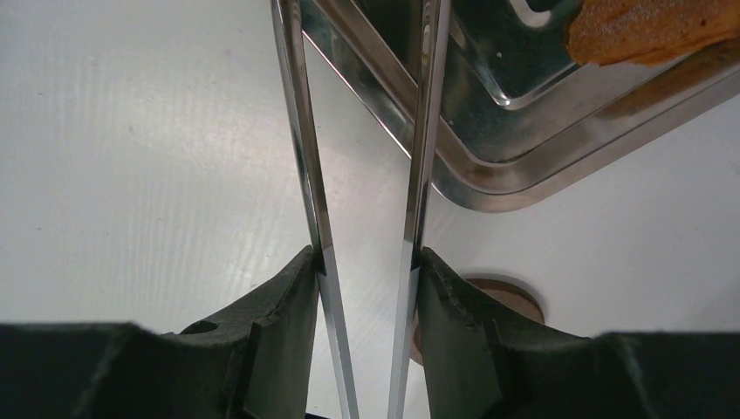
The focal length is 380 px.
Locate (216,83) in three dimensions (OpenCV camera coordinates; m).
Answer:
(-0.065, -0.053, 0.157)

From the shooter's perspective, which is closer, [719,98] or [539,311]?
[719,98]

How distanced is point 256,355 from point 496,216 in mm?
156

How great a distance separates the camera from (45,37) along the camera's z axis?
0.487 ft

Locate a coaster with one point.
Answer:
[510,301]

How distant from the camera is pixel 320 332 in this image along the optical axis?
0.819 feet

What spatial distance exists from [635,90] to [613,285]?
11.7 cm

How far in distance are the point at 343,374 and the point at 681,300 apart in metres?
0.203

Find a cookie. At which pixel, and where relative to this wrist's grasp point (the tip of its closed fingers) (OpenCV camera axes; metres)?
[647, 30], offset (0.093, -0.077, -0.025)

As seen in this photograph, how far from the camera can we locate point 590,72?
149 mm

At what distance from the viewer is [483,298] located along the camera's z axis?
9.3cm

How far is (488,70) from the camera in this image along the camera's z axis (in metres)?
0.150

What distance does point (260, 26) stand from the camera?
144 millimetres

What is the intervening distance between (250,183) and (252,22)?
0.074 meters

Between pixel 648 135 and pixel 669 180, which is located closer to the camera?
pixel 648 135

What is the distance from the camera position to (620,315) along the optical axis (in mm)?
230

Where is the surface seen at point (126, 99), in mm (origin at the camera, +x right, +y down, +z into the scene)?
(-107, -48, 162)

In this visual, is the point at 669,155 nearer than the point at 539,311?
Yes

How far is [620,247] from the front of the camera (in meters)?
0.199
